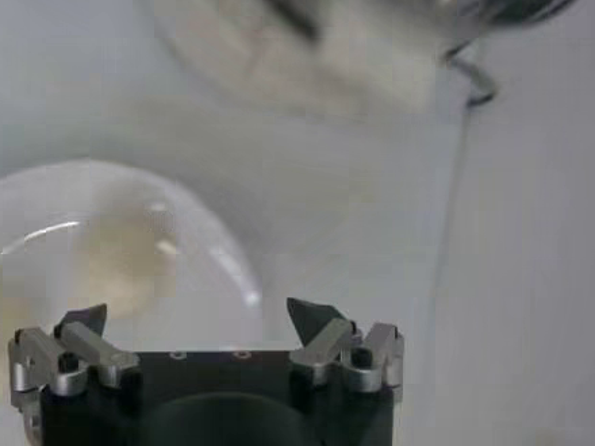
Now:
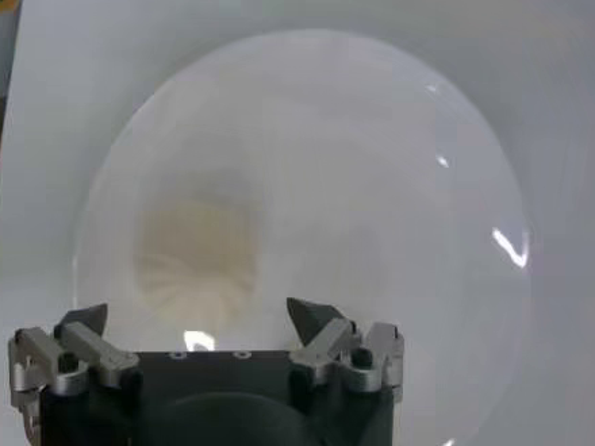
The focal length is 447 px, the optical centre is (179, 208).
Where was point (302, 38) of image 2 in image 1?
[96, 168]
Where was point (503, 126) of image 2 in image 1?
[260, 248]
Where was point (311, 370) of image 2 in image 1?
on the gripper
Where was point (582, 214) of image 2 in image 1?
hidden
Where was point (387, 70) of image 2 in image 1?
[165, 200]
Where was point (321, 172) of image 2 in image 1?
[107, 272]
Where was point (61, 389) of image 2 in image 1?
on the gripper
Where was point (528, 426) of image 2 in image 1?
out of view
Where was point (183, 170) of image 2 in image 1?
out of view
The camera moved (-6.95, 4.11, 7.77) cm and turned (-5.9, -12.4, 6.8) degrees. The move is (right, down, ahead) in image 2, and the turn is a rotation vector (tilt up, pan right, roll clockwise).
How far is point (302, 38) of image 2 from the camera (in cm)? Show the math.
In image 1: (96, 168)
Lens distortion: small
Without the rotation = (96, 168) rotated by (5.9, 12.4, -6.8) degrees = (186, 126)
Shift in x = 186 - 302 = -116 px
Pixels from centre = 186 - 179 = 7 px
Depth = (focal length * move right - pixels from centre * move ahead) / shift = (447 * (-6.95) - 7 * 7.77) / (-116) = (-3106.65 - 54.39) / (-116) = -3161.04 / (-116) = 27.3 cm
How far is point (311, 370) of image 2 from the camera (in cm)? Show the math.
In image 1: it moves with the camera, so can't triangulate
Estimated depth ~ 15.0 cm
